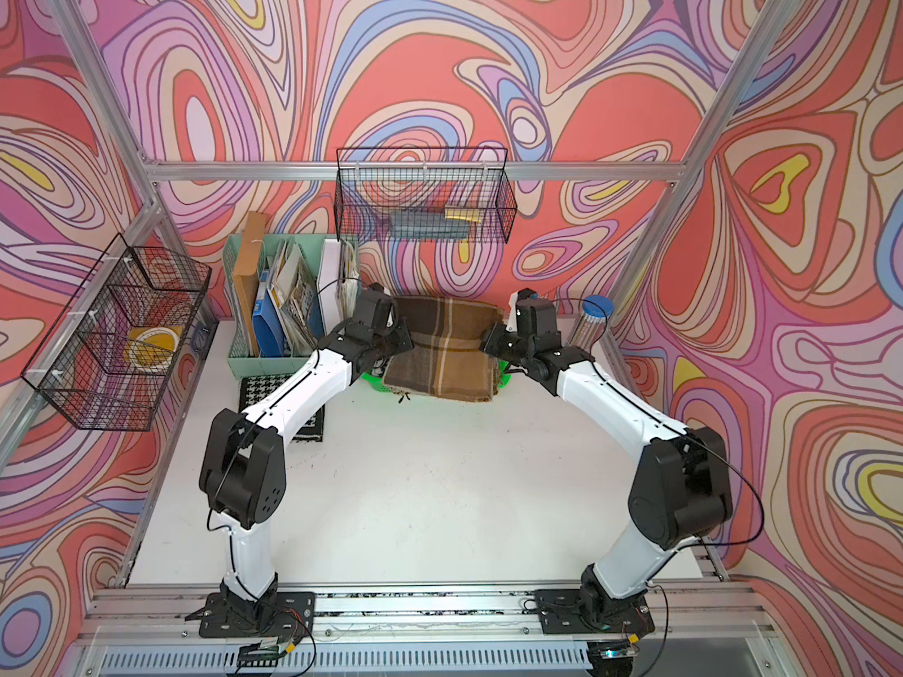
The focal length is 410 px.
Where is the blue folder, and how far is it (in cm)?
(270, 338), 98.0 cm
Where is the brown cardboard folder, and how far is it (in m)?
(246, 278), 0.847 m
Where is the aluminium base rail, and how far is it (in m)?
(433, 629), 0.740 m
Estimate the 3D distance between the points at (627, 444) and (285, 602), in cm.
64.0
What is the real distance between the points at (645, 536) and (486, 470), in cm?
43.9
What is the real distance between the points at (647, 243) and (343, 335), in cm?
85.0
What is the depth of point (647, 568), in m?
0.562
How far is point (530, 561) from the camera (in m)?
0.813
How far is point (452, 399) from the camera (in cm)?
91.2
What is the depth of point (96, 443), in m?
0.787
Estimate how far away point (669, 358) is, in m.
0.998
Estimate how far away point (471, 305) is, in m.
0.906
